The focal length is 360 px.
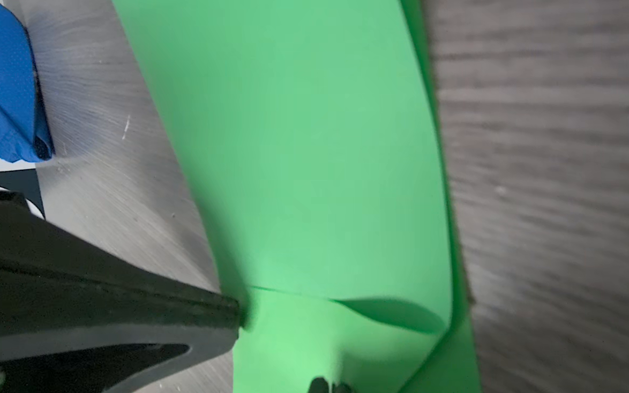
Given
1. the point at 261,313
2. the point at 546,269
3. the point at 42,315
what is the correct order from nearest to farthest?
the point at 546,269, the point at 42,315, the point at 261,313

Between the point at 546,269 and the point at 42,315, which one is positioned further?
the point at 42,315

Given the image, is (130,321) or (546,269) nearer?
(546,269)

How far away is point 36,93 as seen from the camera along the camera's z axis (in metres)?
0.375

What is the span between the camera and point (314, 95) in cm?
7.3

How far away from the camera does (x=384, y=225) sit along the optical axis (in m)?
0.071

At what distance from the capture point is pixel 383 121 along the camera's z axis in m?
0.065

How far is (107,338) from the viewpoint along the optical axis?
10.1 centimetres

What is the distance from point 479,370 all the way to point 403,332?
1.6cm

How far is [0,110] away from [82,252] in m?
0.370

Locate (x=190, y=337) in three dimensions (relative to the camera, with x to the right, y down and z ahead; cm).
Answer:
(-3.7, 4.0, 11.3)

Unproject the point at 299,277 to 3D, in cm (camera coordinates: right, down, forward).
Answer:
(-0.4, 2.0, 9.6)

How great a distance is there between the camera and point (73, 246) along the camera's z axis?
0.109 meters

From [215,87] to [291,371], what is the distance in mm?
80

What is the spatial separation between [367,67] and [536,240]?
39 millimetres

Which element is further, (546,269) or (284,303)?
(284,303)

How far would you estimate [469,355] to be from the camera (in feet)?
0.211

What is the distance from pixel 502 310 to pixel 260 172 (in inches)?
2.51

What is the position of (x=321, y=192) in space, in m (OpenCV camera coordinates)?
(0.002, -0.001, 0.080)

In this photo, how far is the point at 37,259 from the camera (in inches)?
4.01

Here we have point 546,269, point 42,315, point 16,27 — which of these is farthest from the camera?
point 16,27

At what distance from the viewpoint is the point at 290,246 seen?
0.096 m

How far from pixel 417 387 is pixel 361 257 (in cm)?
2.8
